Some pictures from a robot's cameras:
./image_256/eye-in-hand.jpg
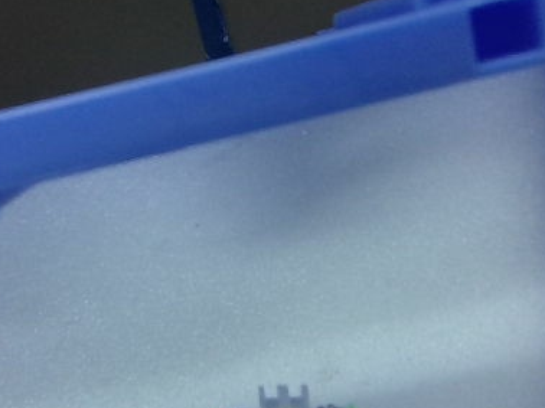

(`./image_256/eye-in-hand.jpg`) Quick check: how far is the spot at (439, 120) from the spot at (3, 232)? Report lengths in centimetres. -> 16.2 cm
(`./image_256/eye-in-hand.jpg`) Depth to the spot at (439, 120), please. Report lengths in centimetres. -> 24.2 cm
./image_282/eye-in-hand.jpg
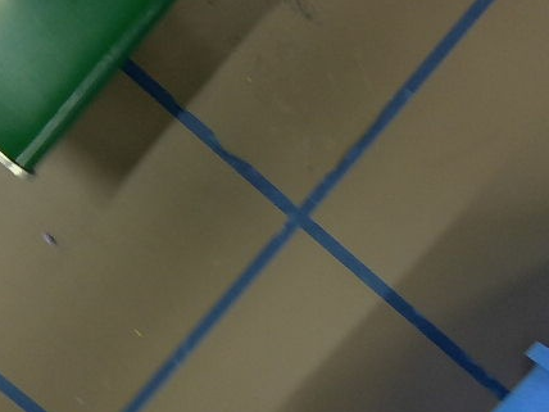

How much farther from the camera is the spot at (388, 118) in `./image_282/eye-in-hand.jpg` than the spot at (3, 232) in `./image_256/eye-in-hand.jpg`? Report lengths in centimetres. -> 19.1 cm
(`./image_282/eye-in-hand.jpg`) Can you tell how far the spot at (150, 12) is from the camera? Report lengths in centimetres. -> 35.4 cm
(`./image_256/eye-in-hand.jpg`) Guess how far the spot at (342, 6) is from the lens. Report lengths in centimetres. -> 23.5 cm
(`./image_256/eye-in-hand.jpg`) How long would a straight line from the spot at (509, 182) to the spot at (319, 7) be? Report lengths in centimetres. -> 9.3 cm
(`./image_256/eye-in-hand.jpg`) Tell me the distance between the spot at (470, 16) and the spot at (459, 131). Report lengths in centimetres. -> 14.5 cm
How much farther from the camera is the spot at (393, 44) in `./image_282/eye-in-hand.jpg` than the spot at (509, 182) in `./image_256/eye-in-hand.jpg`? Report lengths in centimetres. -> 17.7 cm
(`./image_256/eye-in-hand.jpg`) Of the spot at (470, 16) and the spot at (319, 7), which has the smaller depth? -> the spot at (470, 16)
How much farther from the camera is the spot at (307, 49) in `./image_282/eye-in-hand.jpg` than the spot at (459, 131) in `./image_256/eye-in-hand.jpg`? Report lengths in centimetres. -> 18.1 cm
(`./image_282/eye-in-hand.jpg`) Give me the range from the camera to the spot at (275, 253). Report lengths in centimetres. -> 43.4 cm
